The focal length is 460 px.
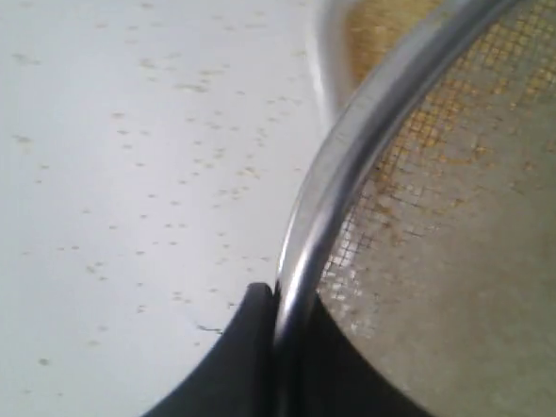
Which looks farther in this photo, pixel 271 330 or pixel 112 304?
pixel 112 304

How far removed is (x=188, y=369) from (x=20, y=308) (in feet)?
0.276

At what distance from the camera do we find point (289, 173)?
7.99 inches

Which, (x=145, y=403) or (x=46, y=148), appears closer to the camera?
(x=46, y=148)

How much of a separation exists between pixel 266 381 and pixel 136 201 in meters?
0.145

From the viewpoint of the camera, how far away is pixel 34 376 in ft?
0.762

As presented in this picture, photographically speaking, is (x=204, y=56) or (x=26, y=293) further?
(x=26, y=293)

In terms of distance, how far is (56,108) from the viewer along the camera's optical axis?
0.192m

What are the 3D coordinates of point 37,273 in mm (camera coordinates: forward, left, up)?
(215, 111, -30)

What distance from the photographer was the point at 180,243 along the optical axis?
0.213 metres

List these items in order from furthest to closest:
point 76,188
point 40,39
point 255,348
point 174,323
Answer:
point 174,323 → point 76,188 → point 40,39 → point 255,348

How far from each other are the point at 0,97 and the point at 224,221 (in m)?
0.105

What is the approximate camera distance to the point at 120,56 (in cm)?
18.6

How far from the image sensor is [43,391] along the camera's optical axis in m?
0.235

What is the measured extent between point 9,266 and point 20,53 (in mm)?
95

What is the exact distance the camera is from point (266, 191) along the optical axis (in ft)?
0.677

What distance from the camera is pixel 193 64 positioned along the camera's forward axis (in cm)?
18.8

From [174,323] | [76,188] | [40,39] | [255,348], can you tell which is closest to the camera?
[255,348]

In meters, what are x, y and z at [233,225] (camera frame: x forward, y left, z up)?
(0.211, 0.020, -0.008)

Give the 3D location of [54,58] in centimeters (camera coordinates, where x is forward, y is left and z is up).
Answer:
(18.5, 9.0, 6.0)

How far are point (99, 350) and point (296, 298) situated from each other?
17.2cm

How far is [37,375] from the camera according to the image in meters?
0.232

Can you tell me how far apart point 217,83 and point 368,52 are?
0.063 metres
